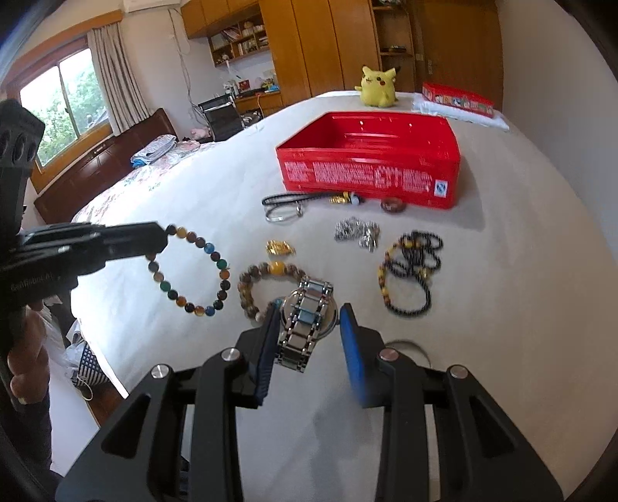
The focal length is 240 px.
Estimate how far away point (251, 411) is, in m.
0.140
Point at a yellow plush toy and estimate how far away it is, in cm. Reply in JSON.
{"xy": [376, 87], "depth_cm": 62.9}
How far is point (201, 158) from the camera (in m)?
0.580
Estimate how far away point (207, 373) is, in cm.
6.6
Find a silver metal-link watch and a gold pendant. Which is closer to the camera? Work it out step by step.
Silver metal-link watch: at (309, 311), depth ~ 11.0 cm
Gold pendant: at (280, 248), depth ~ 25.0 cm
Depths: 11.0 < 25.0
Answer: silver metal-link watch
